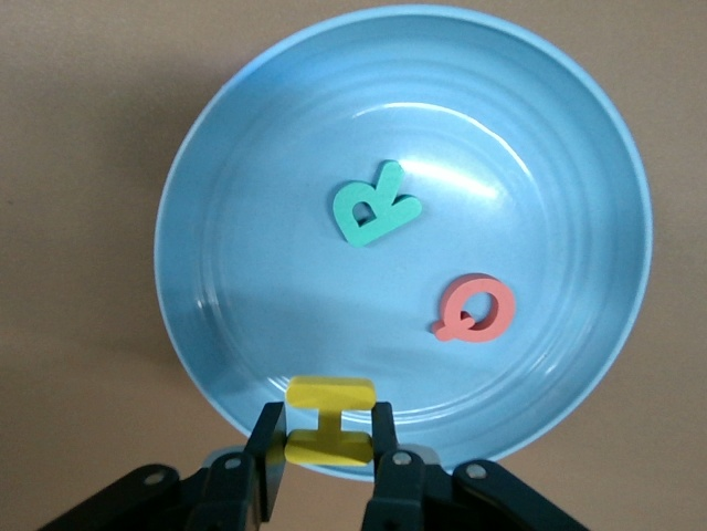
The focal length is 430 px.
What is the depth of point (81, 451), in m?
0.219
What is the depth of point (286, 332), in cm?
19.6
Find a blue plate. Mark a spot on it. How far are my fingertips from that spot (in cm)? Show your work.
Where the fingertips would meet: at (327, 423), depth ≈ 16.4 cm
Blue plate: at (514, 149), depth ≈ 17.5 cm
Forward = object depth - fingertip depth = 17.5 - 16.4 = 1.1 cm
Right of the fingertips ≈ 7.6 cm
Down from the fingertips ≈ -10.8 cm
Straight-line distance = sqrt(forward^2 + right^2 + down^2) = sqrt(1.1^2 + 7.6^2 + (-10.8)^2) = 13.3 cm
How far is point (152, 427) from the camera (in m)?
0.216
